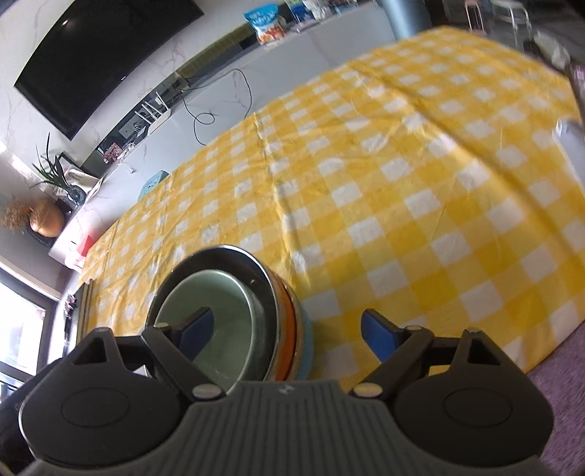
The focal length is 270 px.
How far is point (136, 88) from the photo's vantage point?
4.320 feet

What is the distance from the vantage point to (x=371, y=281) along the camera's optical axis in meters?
0.23

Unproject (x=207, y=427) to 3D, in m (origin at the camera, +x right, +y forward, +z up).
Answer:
(-0.016, 0.043, -0.035)

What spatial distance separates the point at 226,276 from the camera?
162 millimetres

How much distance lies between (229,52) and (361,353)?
175.8 cm

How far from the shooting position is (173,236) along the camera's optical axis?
0.42 meters

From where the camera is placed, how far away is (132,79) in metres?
1.26

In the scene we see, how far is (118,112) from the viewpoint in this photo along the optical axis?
54.80 inches

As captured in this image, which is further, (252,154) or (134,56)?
(134,56)

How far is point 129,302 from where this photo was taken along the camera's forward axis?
1.305 feet

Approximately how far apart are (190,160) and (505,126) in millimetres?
579

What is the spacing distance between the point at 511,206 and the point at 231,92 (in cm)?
147.6

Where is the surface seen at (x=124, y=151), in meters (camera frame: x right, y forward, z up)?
(-1.093, 1.524, 0.642)

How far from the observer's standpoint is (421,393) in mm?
52

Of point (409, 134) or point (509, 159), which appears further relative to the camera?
point (409, 134)

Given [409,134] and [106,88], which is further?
[106,88]

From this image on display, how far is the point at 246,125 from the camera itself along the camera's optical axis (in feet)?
1.65

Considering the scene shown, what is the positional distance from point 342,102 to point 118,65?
5.011 ft

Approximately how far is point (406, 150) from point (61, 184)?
216.4 cm

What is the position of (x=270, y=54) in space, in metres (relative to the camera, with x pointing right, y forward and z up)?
(-0.095, 1.190, 1.019)

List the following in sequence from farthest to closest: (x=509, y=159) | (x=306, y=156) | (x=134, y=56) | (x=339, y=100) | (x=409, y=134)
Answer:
(x=134, y=56)
(x=339, y=100)
(x=306, y=156)
(x=409, y=134)
(x=509, y=159)

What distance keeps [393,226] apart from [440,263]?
0.06 meters

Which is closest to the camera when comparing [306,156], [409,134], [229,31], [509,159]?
[509,159]
